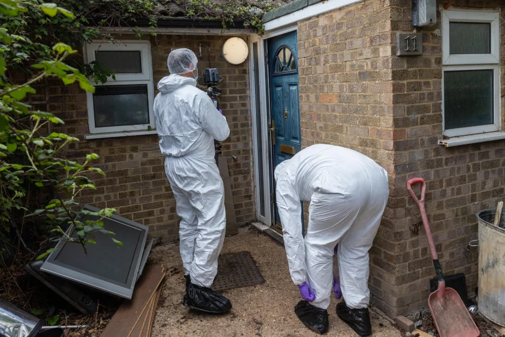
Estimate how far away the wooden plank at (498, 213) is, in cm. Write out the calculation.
Edge pixels: (500, 201), (495, 226)
Actual size ~ 21.4 cm
Apparent size = sqrt((500 - 495)**2 + (226 - 201)**2) = 25 px
Focal length ~ 450 px
Depth = focal length * actual size / apparent size = 450 * 21.4 / 25 = 385.2 cm
